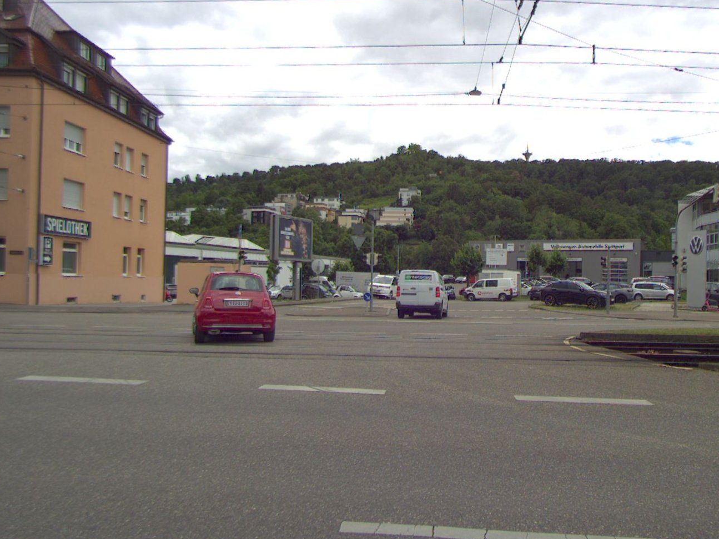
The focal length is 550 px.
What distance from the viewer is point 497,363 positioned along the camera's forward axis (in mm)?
7849

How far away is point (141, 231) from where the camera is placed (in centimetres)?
4172

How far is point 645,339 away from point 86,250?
109ft

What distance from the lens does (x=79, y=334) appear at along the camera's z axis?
11.4 m

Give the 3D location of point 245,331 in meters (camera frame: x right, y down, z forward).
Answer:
(-2.47, 1.32, 12.39)

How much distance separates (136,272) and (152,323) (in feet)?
92.4

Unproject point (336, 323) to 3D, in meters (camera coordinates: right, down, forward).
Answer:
(-0.60, 1.45, 15.46)

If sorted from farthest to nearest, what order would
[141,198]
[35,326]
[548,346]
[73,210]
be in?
[141,198]
[73,210]
[35,326]
[548,346]

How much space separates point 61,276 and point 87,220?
3996 millimetres

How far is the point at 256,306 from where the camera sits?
36.6ft

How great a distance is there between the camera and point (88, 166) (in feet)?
117

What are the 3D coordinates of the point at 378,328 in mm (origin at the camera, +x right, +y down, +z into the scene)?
(534, 1465, 14032)

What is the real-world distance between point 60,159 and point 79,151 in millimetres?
1827

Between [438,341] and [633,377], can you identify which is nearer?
[633,377]

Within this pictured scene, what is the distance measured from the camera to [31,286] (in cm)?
3115

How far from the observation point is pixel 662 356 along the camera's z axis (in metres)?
8.72

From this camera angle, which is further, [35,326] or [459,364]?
[35,326]

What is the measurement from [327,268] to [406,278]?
1505 inches

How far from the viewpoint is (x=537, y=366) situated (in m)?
7.49

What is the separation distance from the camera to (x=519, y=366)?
25.0ft

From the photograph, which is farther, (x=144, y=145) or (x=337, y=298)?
(x=144, y=145)

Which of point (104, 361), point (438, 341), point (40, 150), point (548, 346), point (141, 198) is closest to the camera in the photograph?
point (104, 361)

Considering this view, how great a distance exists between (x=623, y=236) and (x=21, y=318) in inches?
3013
